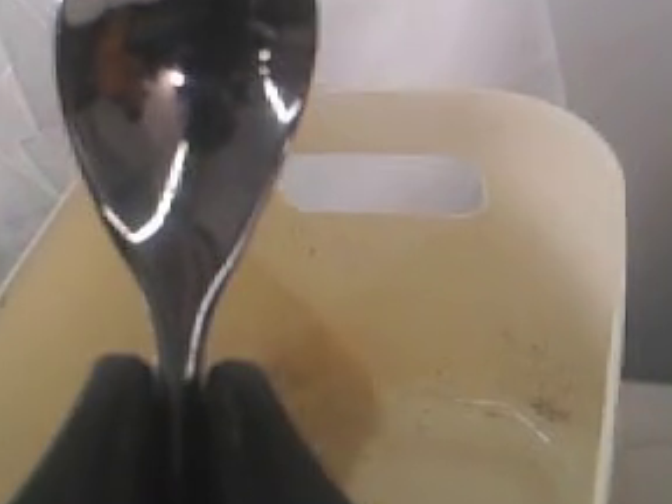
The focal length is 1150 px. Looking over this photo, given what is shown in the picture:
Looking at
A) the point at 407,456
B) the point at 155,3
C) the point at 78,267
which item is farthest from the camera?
the point at 407,456

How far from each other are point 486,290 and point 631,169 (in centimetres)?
8.4

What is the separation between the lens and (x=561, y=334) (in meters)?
0.450

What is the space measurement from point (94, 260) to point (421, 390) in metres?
0.161

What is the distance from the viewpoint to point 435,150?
40.3 cm

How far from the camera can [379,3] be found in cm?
46.1

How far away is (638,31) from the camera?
44.0 cm

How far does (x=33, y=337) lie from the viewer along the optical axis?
353 mm

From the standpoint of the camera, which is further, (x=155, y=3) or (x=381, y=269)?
(x=381, y=269)

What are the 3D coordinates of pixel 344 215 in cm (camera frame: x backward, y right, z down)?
(-44.6, 0.3, -1.4)

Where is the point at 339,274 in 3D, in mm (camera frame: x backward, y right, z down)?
(-465, 1, 9)

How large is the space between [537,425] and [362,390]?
0.231 feet

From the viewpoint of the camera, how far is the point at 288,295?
0.476 m

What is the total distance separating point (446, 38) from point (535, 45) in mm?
34

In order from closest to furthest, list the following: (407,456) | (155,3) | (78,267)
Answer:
1. (155,3)
2. (78,267)
3. (407,456)

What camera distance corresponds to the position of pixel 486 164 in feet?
1.326

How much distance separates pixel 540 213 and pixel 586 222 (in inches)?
0.80

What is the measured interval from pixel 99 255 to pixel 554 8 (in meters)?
0.194

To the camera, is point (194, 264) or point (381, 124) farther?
point (381, 124)

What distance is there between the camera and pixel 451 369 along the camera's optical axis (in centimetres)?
48.3

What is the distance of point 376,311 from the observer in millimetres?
475

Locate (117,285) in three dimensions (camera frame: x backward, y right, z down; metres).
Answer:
(-0.399, -0.076, 0.012)
